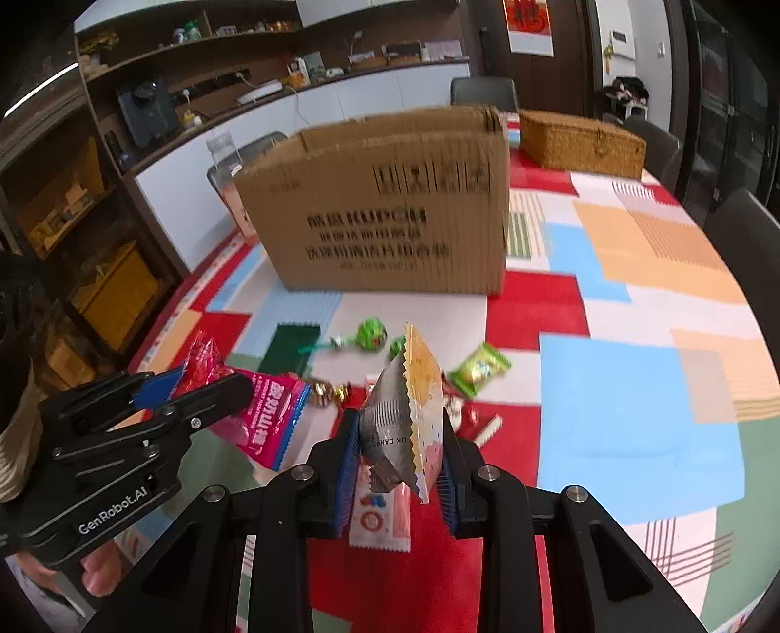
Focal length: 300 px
### If I nudge the light green packet at pixel (480, 368) closer to the red snack packet at pixel (263, 419), which way does it travel in the photo, right or left?
left

### After rotating the image 180 degrees, does the red snack packet at pixel (263, 419) appear to the left of the light green packet at pixel (480, 368)?
no

### Suppose a depth sensor read the light green packet at pixel (480, 368) as exactly as far away as the red snack packet at pixel (263, 419), and the reading for the red snack packet at pixel (263, 419) was accurate. Was the reading for the light green packet at pixel (480, 368) too high or too low?
too low

